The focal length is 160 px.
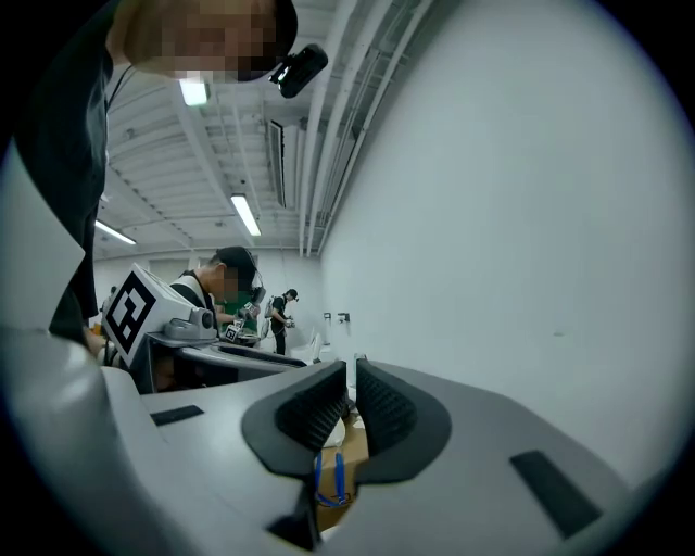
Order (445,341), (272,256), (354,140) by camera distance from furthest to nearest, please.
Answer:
(272,256)
(354,140)
(445,341)

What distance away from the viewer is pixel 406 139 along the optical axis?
29.83 inches

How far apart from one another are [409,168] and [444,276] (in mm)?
607

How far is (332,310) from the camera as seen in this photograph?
2672 mm

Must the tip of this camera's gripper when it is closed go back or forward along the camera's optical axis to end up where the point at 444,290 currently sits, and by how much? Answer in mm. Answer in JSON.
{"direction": "forward", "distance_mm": 502}

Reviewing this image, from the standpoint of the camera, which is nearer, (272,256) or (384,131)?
(384,131)

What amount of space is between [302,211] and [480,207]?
7.419 ft

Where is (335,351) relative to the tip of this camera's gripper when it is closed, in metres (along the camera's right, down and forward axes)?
(-0.198, 1.021, 2.164)

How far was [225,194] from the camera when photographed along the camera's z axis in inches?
72.23

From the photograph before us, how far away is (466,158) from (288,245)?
158.31 inches

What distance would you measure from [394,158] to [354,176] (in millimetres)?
822

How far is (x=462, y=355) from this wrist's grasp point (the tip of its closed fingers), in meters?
0.62

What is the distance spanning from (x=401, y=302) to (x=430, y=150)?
79.5 cm

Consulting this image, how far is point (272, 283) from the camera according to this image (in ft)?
12.26

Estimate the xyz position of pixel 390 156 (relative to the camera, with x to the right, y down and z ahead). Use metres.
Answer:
(0.275, -0.803, 0.943)

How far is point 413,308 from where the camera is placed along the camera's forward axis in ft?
2.64

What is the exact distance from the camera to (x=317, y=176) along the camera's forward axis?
162.9 cm

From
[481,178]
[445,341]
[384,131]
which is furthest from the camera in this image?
[384,131]

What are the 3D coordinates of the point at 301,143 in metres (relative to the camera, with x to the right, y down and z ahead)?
(-0.451, -1.259, 1.278)

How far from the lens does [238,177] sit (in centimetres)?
180.7

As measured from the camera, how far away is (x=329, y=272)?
293.2 cm

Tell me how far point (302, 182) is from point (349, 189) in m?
0.55

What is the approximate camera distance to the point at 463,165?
469mm

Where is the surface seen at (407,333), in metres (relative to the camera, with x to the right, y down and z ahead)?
(0.317, 0.308, 0.842)

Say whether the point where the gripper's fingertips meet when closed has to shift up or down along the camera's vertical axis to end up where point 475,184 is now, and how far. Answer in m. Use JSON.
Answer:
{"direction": "up", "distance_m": 0.371}

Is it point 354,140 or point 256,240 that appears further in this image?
point 256,240

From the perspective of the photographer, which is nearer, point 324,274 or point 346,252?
point 346,252
